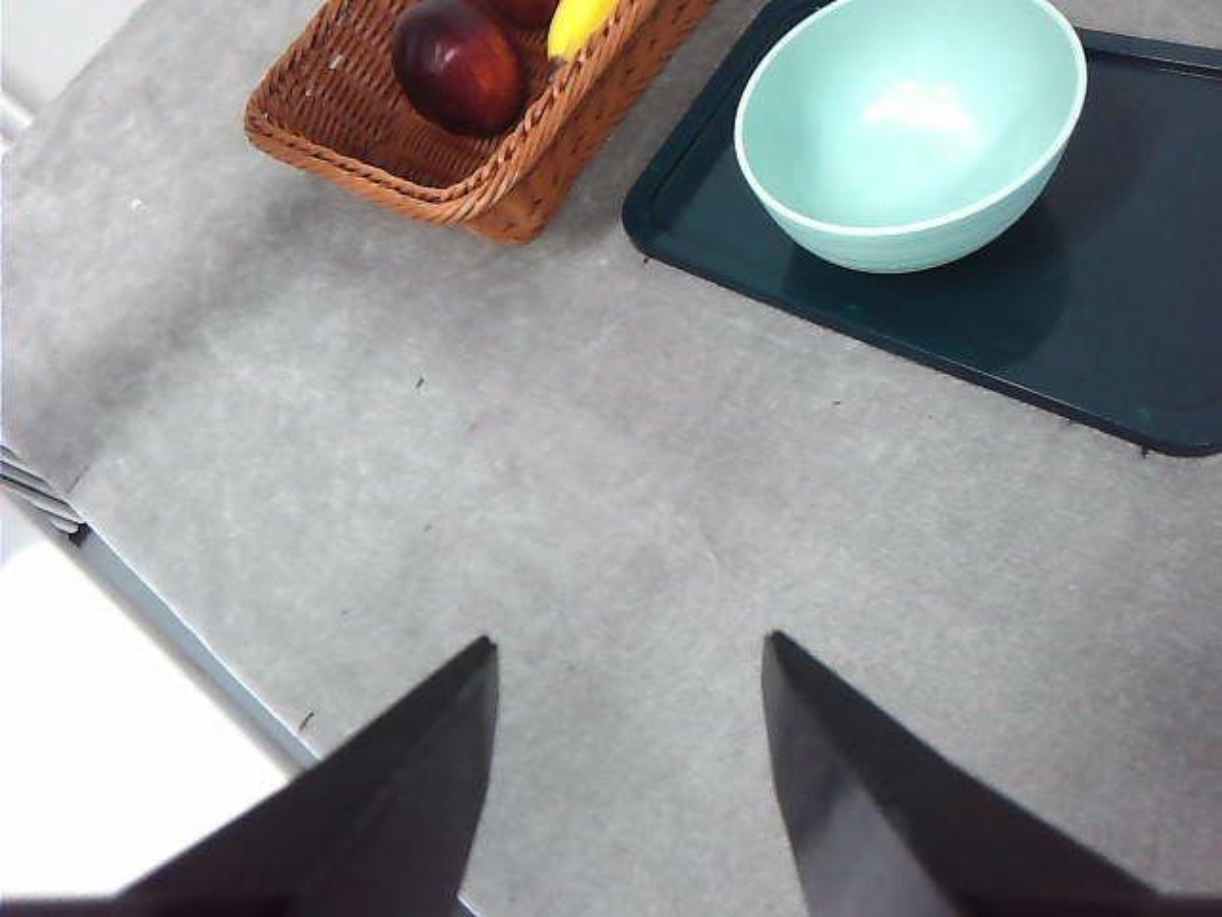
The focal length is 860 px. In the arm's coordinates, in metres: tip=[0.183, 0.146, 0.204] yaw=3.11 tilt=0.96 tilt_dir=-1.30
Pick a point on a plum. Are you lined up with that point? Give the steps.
Plum: pixel (459, 63)
Where the gripper would land, going straight down: (848, 825)
Offset right in the picture ≈ -0.134 m
Offset up in the picture ≈ 0.334 m
Picture right, in the arm's axes = (cos(yaw), sin(yaw)) = (cos(3.11), sin(3.11)) = (-1.000, 0.032)
Picture up, in the arm's axes = (-sin(yaw), cos(yaw)) = (-0.032, -1.000)
Move = offset right × picture right + offset up × picture up = -0.134 × (-1.000, 0.032) + 0.334 × (-0.032, -1.000) = (0.123, -0.338) m
Goal = tip + move = (0.183, 0.146) + (0.123, -0.338) = (0.306, -0.192) m
Distance to move = √(0.123² + (-0.338)²) = 0.360 m
Lined up (within 0.02 m)? 0.360 ≥ 0.02, so no
